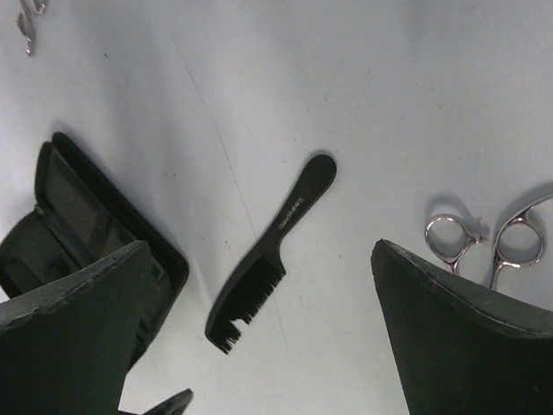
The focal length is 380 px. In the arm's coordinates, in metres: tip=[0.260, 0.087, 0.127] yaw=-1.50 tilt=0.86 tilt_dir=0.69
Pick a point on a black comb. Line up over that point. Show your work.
Black comb: at (257, 275)
Where the gripper would land: (362, 198)
Error right in the image ≈ -0.082 m
Error up in the image ≈ -0.072 m
Image right, in the arm's axes = (cos(yaw), sin(yaw)) = (cos(-1.50), sin(-1.50)) = (0.071, -0.997)
Image up, in the arm's axes = (-sin(yaw), cos(yaw)) = (0.997, 0.071)
Move = error right · image right + error up · image up = -0.082 · (0.071, -0.997) + (-0.072) · (0.997, 0.071) = (-0.078, 0.077) m
Goal = tip + move = (0.260, 0.087) + (-0.078, 0.077) = (0.182, 0.164) m
Length of the move = √((-0.078)² + 0.077²) = 0.110 m
Lined up to begin with (within 0.02 m)? 0.110 ≥ 0.02, so no
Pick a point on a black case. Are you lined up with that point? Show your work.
Black case: at (82, 223)
Where the gripper would land: (362, 198)
Error right in the image ≈ -0.297 m
Error up in the image ≈ -0.059 m
Image right, in the arm's axes = (cos(yaw), sin(yaw)) = (cos(-1.50), sin(-1.50)) = (0.071, -0.997)
Image up, in the arm's axes = (-sin(yaw), cos(yaw)) = (0.997, 0.071)
Move = error right · image right + error up · image up = -0.297 · (0.071, -0.997) + (-0.059) · (0.997, 0.071) = (-0.080, 0.292) m
Goal = tip + move = (0.260, 0.087) + (-0.080, 0.292) = (0.180, 0.379) m
Length of the move = √((-0.080)² + 0.292²) = 0.303 m
Lined up (within 0.02 m)? 0.303 ≥ 0.02, so no
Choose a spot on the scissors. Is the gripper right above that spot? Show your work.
Scissors: at (503, 261)
Where the gripper would land: (362, 198)
Error right in the image ≈ 0.079 m
Error up in the image ≈ -0.026 m
Image right, in the arm's axes = (cos(yaw), sin(yaw)) = (cos(-1.50), sin(-1.50)) = (0.071, -0.997)
Image up, in the arm's axes = (-sin(yaw), cos(yaw)) = (0.997, 0.071)
Move = error right · image right + error up · image up = 0.079 · (0.071, -0.997) + (-0.026) · (0.997, 0.071) = (-0.020, -0.081) m
Goal = tip + move = (0.260, 0.087) + (-0.020, -0.081) = (0.240, 0.006) m
Length of the move = √((-0.020)² + (-0.081)²) = 0.083 m
Lined up (within 0.02 m)? 0.083 ≥ 0.02, so no
